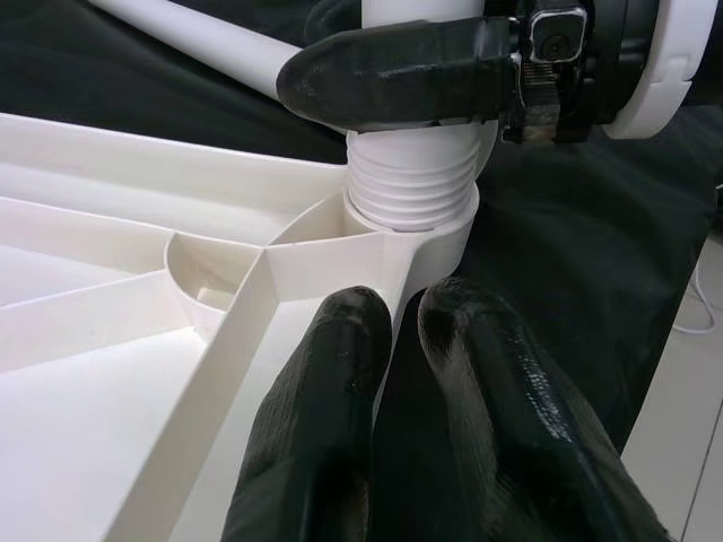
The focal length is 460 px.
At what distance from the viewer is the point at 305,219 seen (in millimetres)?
183

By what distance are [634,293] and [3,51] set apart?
429mm

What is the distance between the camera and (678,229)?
228mm

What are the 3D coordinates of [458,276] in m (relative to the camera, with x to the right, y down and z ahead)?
(0.042, 0.002, 0.210)

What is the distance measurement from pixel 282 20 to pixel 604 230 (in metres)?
0.270

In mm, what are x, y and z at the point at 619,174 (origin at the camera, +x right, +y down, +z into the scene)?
(140, -54, 253)

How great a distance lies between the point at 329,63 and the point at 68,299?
0.123m

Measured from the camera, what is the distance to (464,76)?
0.399 ft

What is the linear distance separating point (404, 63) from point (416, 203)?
0.179 ft

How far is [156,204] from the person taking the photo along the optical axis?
220 millimetres

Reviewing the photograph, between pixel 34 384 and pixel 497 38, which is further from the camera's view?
pixel 34 384

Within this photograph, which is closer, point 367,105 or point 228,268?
point 367,105

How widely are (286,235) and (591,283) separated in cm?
13.8

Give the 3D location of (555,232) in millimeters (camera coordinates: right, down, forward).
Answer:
(94, -19, 228)

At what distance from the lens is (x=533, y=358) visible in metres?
0.067

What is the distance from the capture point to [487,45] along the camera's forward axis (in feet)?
0.388

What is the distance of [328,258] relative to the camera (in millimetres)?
171

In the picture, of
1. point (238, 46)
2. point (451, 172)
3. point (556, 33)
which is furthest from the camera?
point (238, 46)

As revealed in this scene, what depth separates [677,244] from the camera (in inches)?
8.71

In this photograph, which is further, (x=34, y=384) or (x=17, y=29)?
(x=17, y=29)

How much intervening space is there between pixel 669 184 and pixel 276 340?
0.226 metres

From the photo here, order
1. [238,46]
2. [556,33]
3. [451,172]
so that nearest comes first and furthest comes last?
[556,33]
[451,172]
[238,46]

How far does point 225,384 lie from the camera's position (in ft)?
0.489
